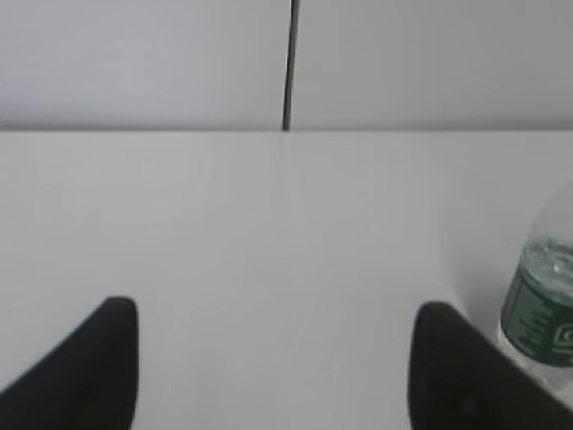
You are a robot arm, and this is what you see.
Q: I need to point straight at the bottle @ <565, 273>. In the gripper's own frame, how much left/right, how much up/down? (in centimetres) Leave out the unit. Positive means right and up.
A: [18.1, -14.5]
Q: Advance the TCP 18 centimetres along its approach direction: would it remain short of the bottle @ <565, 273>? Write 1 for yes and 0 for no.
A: 1
